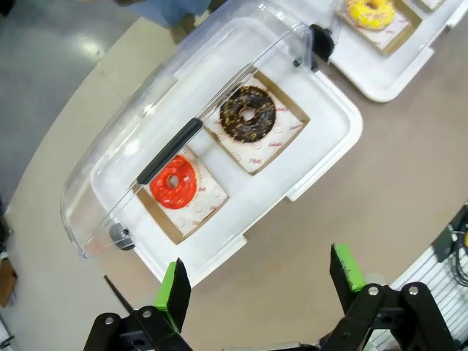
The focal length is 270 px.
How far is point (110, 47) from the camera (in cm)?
151.7
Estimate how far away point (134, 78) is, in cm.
146.4
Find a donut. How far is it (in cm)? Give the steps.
Location: (251, 99)
Edges: (228, 135), (269, 96)
Size in the image = √((269 - 228)² + (135 - 96)²) = 57 px
Actual size ≈ 9.2 cm
Depth = focal length · actual size / size in the image = 270 · 9.2 / 57 = 43.6 cm
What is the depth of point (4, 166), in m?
1.811
